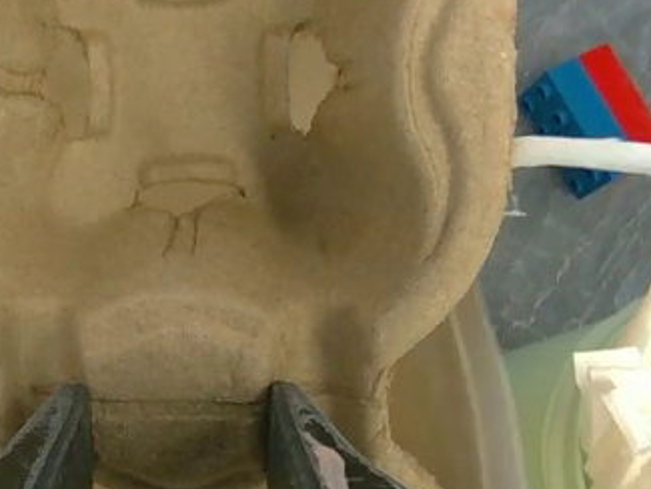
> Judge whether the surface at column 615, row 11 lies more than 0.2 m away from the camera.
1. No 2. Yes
2.
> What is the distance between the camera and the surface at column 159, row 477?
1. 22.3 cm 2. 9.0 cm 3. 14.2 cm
3.
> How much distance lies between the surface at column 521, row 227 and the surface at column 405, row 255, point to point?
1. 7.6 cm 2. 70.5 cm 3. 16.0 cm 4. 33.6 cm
4.
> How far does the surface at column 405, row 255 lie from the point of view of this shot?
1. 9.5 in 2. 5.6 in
2.
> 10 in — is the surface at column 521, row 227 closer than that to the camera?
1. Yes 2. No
2.
